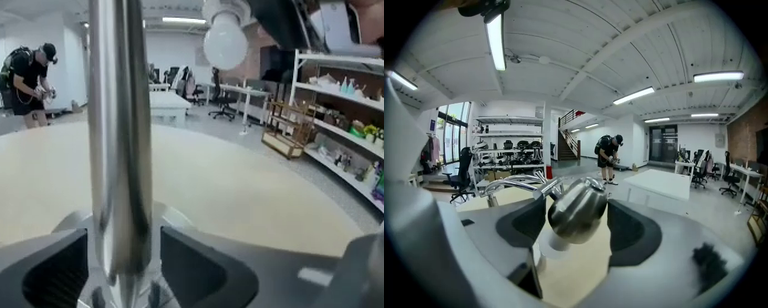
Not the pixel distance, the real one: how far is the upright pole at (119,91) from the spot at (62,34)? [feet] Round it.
16 ft
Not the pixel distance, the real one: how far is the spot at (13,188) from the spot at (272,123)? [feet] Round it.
13 ft
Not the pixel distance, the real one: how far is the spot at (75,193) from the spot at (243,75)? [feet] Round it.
18 ft
